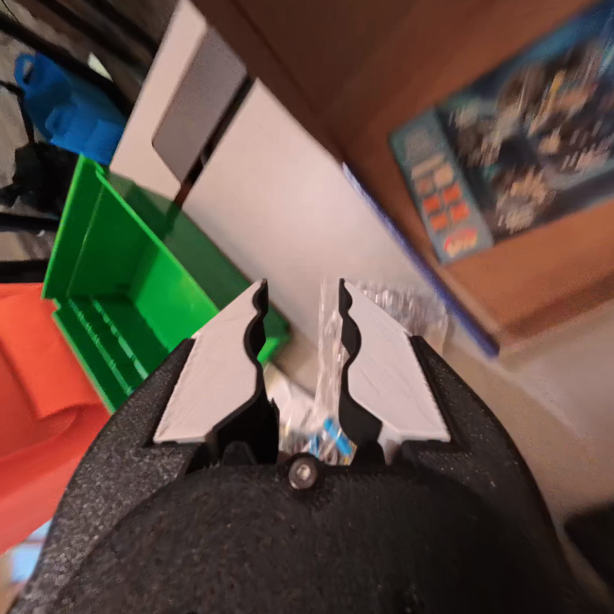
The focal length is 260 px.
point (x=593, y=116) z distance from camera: 17 centimetres.
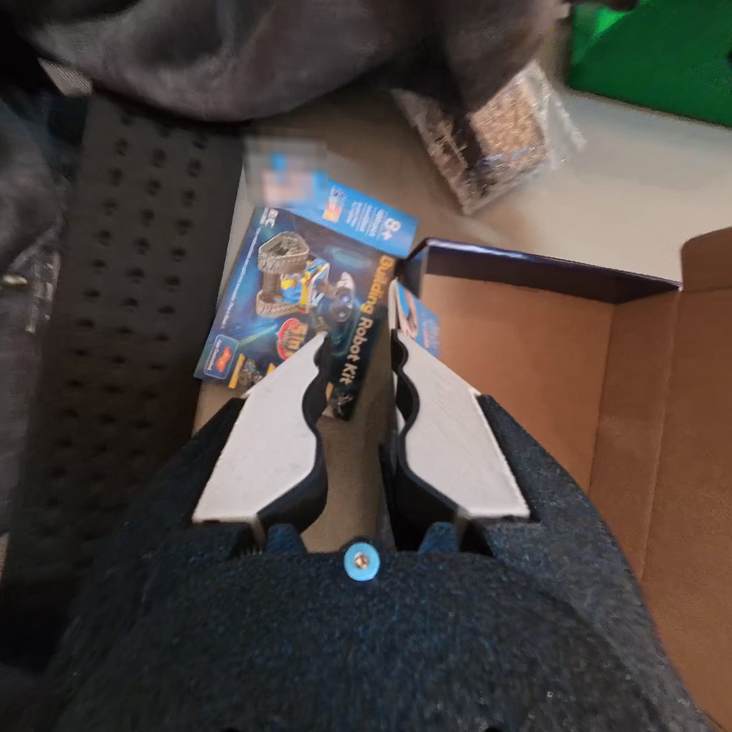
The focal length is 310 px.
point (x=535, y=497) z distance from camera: 7 centimetres.
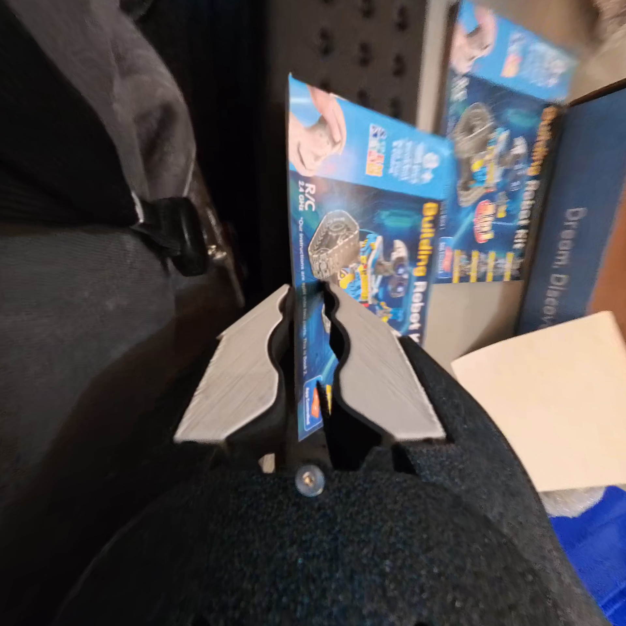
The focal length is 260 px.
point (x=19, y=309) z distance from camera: 7 centimetres.
